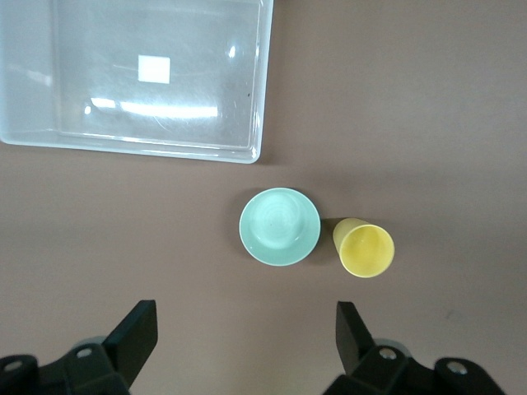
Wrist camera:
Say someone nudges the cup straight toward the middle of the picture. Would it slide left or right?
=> left
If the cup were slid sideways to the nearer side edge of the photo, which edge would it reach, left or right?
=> right
